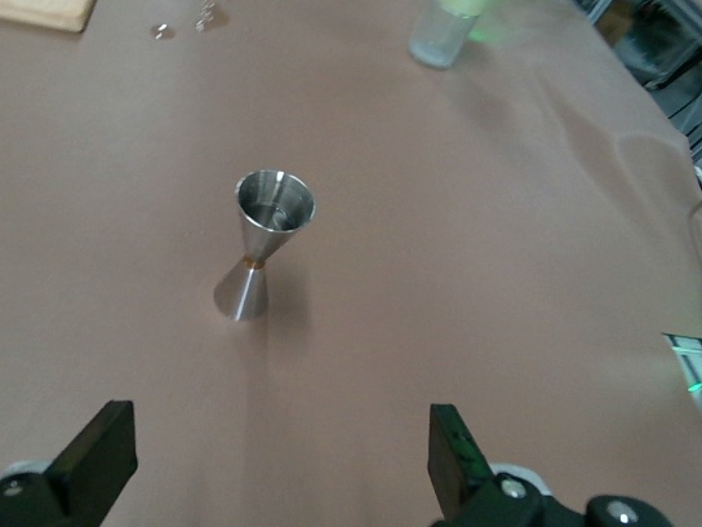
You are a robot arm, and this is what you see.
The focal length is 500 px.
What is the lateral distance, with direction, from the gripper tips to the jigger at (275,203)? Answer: 1.8 centimetres left to line up with the jigger.
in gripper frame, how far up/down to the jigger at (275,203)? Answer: Go 5.9 centimetres up.
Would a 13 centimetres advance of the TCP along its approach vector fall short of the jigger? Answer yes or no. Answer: yes
